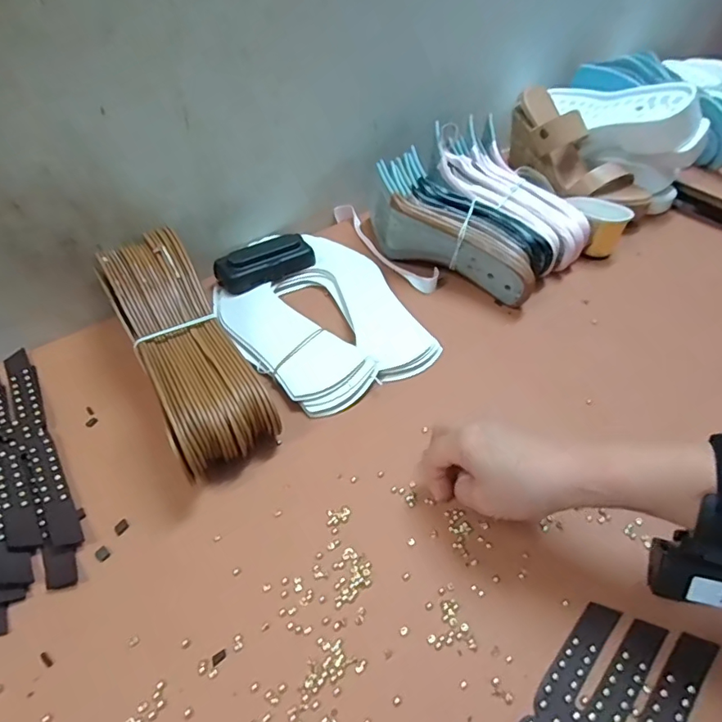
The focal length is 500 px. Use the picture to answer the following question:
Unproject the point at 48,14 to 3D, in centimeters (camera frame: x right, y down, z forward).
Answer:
(-22.6, -25.1, 36.2)

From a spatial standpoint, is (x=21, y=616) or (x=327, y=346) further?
(x=327, y=346)

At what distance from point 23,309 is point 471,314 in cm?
43.6

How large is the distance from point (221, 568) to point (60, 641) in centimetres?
10.1

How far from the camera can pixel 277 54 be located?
49.2cm

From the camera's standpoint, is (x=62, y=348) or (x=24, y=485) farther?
(x=62, y=348)

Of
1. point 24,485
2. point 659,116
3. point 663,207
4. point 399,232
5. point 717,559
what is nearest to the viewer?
point 717,559

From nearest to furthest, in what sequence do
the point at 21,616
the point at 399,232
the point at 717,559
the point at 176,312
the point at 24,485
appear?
the point at 717,559 → the point at 21,616 → the point at 24,485 → the point at 176,312 → the point at 399,232

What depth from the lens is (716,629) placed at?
32.1 cm

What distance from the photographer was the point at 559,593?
336mm

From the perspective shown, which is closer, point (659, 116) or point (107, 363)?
point (107, 363)

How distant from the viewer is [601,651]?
12.26 inches

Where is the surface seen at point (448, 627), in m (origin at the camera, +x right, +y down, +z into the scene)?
(0.056, 0.171, 0.321)

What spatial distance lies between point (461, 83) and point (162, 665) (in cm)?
75.7

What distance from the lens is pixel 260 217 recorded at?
575 millimetres

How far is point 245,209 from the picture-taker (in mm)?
557

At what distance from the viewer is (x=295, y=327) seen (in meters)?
0.49

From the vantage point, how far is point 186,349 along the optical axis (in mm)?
411

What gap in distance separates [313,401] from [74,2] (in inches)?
13.71

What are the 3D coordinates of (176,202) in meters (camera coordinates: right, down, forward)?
(-0.185, -0.159, 0.501)

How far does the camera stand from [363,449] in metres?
0.41

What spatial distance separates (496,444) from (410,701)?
6.32 inches

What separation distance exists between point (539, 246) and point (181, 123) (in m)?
0.38
